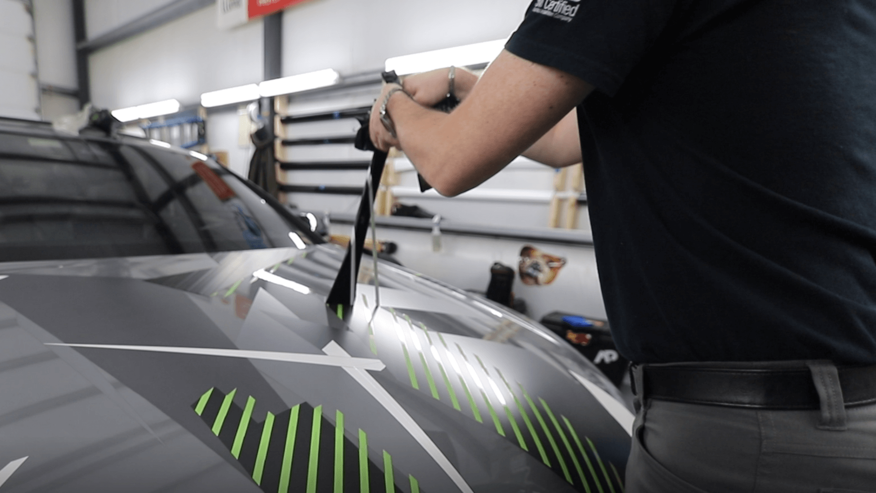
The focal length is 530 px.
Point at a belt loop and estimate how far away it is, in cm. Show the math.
Position in the image: (829, 395)
Opposite edges: (821, 360), (836, 431)
Span in the image = sqrt((836 - 821)^2 + (431 - 360)^2) = 73 px
True span: about 6.2 cm
Depth = focal length * true span / span in the image = 530 * 6.2 / 73 = 45.0 cm
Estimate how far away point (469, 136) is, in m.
0.51
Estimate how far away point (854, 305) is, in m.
0.47
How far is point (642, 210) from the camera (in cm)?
50.4
